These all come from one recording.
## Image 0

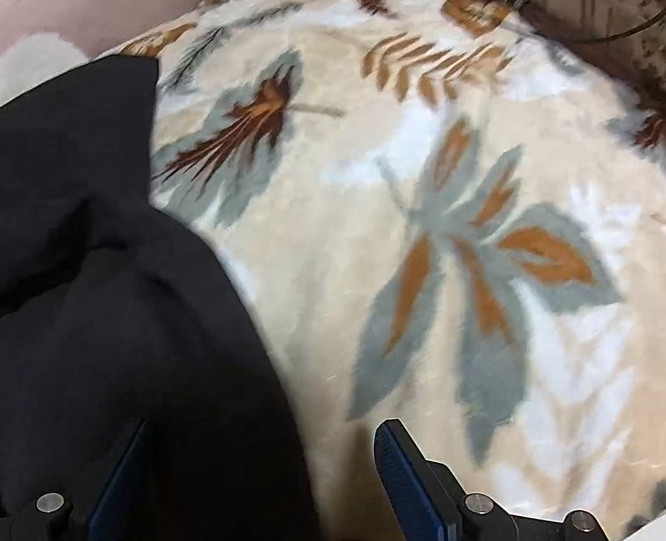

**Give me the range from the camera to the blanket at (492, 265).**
The blanket at (492, 265) lies at roughly 16.6 cm from the camera.

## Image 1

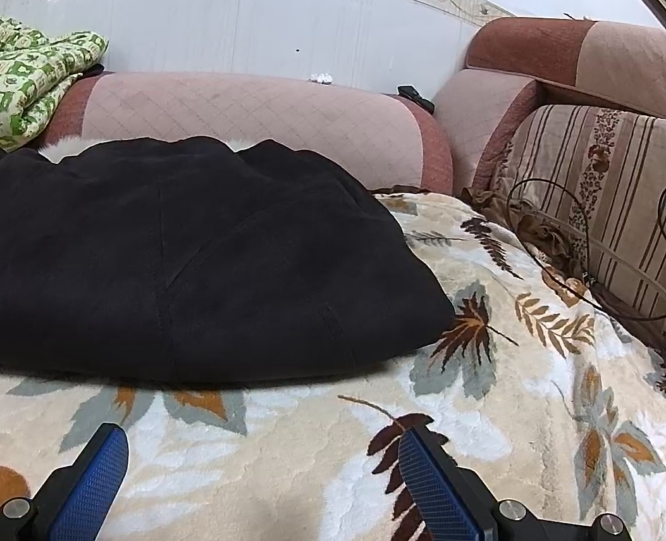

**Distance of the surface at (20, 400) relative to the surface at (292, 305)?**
The real-world distance between the surface at (292, 305) and the surface at (20, 400) is approximately 18.0 cm.

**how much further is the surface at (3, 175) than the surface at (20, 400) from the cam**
The difference in camera distance, the surface at (3, 175) minus the surface at (20, 400), is 3.7 cm.

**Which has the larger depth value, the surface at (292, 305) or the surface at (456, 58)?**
Comparing the surface at (292, 305) with the surface at (456, 58), the object at greater depth is the surface at (456, 58).

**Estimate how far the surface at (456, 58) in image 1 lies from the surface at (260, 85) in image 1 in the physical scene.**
Going straight from the surface at (260, 85) in image 1 to the surface at (456, 58) in image 1 covers 63.5 cm.

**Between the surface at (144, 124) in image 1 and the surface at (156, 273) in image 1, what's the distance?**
The surface at (144, 124) in image 1 and the surface at (156, 273) in image 1 sit about 49.4 cm from each other.

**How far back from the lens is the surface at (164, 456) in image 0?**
From the lens, the surface at (164, 456) in image 0 is about 10.6 cm away.

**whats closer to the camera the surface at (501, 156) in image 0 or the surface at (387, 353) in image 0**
Between the surface at (387, 353) in image 0 and the surface at (501, 156) in image 0, the nearer to the camera turns out to be the surface at (387, 353) in image 0.

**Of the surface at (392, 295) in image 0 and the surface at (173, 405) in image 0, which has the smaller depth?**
The surface at (392, 295) in image 0 and the surface at (173, 405) in image 0 differ in depth, and the closer of them is the surface at (173, 405) in image 0.

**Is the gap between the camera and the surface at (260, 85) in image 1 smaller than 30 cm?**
no

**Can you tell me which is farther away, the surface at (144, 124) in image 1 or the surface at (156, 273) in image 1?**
When the surface at (144, 124) in image 1 and the surface at (156, 273) in image 1 are compared by camera distance, the farther is the surface at (144, 124) in image 1.

